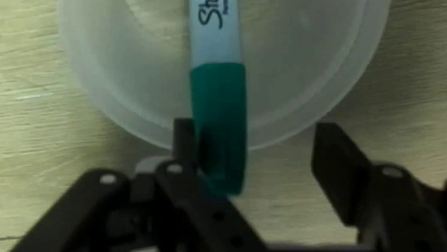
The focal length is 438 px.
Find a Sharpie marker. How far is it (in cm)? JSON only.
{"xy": [217, 42], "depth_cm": 17.6}
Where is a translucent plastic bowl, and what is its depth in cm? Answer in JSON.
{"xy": [313, 17], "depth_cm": 19.0}
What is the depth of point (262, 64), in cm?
21.7
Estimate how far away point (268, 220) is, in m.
0.300
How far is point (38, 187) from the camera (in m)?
0.276
